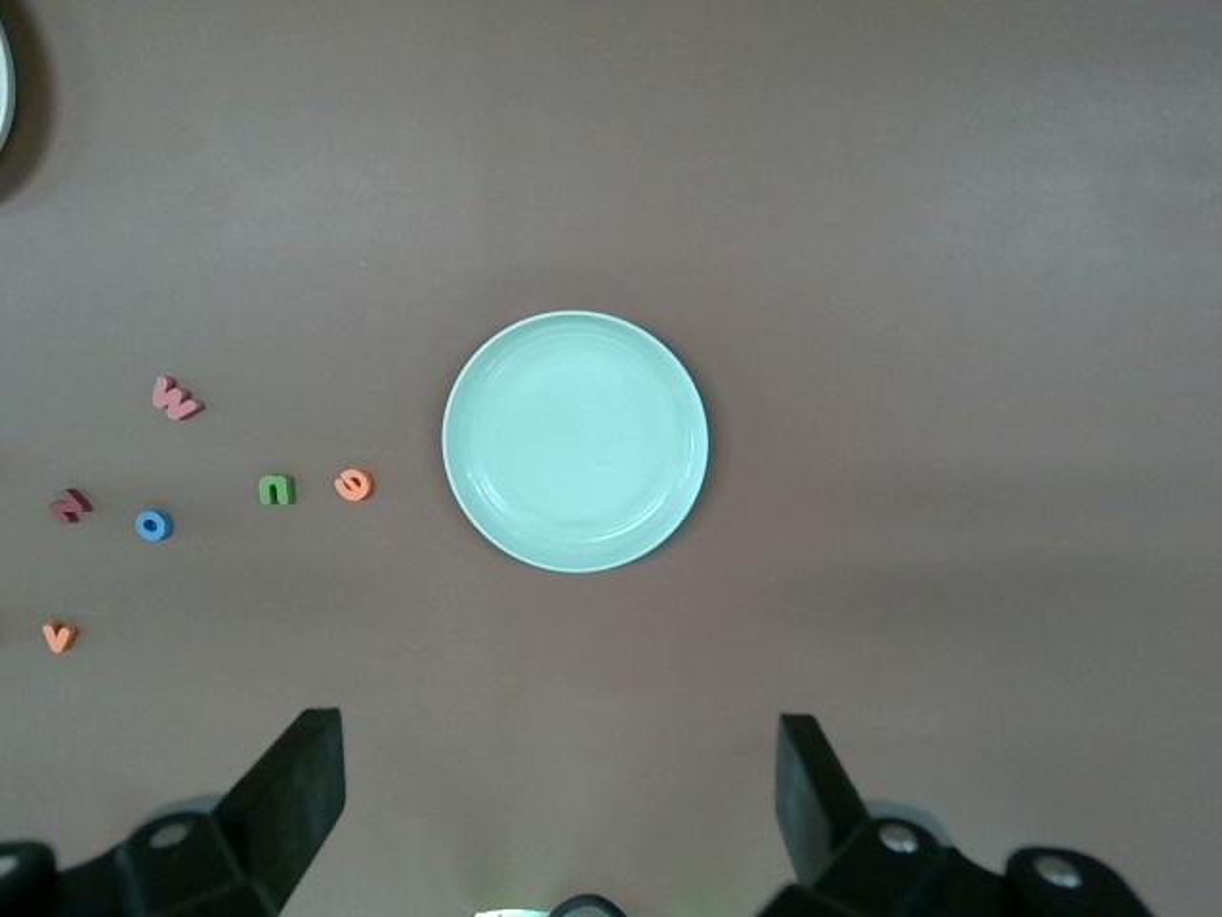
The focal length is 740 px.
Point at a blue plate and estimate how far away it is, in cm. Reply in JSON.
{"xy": [575, 430], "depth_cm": 57.0}
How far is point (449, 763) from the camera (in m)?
0.64
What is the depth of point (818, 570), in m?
0.59
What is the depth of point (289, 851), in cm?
12.5
